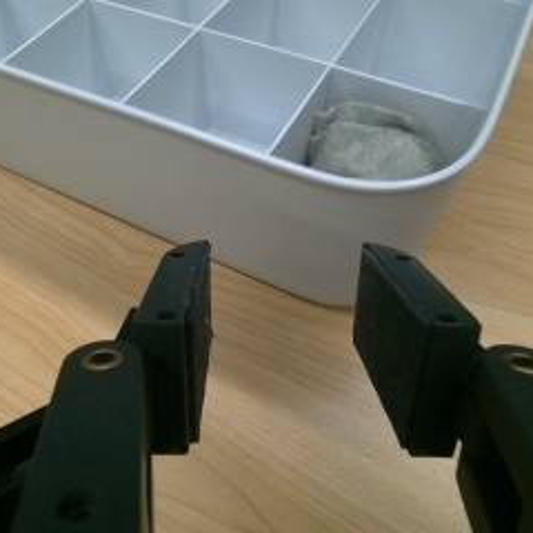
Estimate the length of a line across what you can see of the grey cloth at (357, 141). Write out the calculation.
True size ≈ 4.6 cm
Edges: (312, 141), (429, 141)
Size in the image = 429 - 312 = 117 px
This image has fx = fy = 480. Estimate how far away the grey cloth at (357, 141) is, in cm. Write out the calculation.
Depth = focal length · true size / size in the image = 480 · 4.6 / 117 = 18.9 cm
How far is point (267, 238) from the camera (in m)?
0.165
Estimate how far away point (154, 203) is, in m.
0.186
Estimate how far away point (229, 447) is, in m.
0.166
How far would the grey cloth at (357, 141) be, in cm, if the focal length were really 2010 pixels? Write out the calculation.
Depth = focal length · true size / size in the image = 2010 · 4.6 / 117 = 79.0 cm
